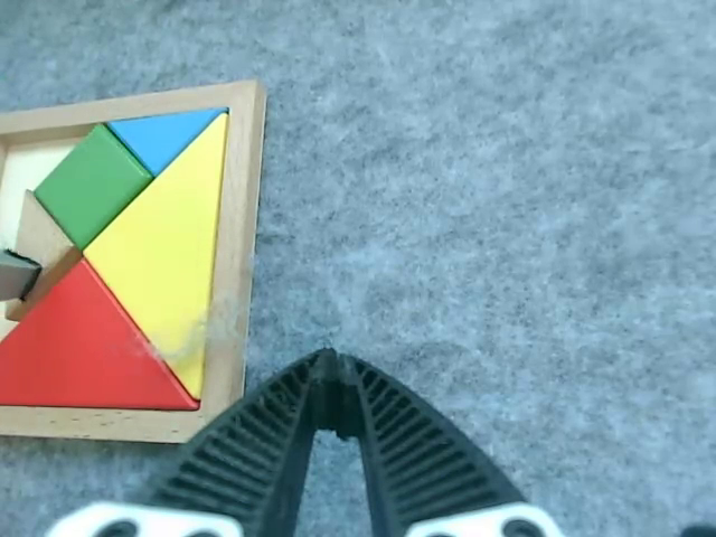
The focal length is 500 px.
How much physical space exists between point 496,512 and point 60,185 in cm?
18.1

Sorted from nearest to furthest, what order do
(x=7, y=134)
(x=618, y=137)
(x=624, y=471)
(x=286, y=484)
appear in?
(x=286, y=484)
(x=624, y=471)
(x=618, y=137)
(x=7, y=134)

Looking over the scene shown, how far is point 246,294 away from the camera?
164 millimetres

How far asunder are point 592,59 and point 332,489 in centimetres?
15.4

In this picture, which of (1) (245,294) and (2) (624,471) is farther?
(1) (245,294)

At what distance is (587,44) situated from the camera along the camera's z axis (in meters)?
0.164

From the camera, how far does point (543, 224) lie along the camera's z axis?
0.151 meters

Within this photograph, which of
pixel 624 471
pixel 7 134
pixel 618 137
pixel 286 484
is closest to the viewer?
pixel 286 484

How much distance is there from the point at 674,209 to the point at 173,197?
0.507 feet

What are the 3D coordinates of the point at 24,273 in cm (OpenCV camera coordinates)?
(-11.7, 0.2, 16.9)

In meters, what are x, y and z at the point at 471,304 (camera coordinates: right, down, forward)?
(0.029, 0.011, 0.149)

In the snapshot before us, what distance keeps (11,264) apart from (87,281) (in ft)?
0.079

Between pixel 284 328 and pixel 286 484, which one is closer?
pixel 286 484

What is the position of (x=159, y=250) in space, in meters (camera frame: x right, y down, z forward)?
(-0.070, -0.006, 0.165)

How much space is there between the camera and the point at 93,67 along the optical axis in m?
0.207

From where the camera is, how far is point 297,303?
0.160 meters

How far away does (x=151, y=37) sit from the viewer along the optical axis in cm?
20.5

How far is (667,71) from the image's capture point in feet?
0.511

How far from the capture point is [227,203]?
16.5 centimetres

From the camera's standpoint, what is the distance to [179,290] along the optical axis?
15.9 centimetres

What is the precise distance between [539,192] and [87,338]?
0.149m

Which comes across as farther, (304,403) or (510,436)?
(510,436)

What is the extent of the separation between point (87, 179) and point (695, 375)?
0.200 m
